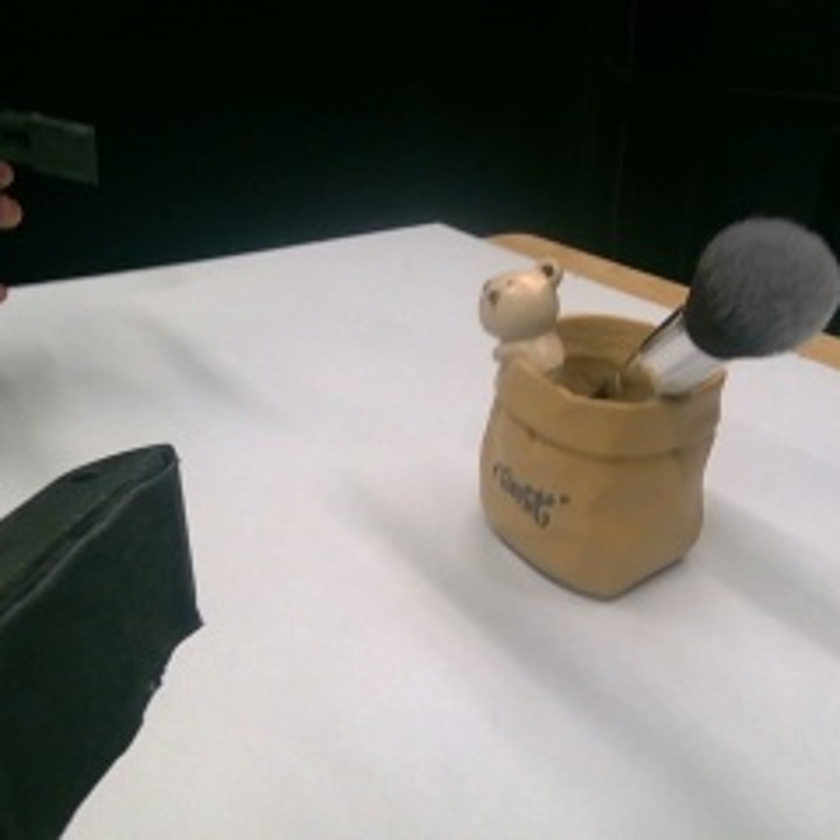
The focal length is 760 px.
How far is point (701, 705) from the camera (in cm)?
22.8
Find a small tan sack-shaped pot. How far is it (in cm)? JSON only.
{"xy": [589, 460], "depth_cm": 24.0}
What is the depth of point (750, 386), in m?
0.427
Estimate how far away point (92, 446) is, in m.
0.352
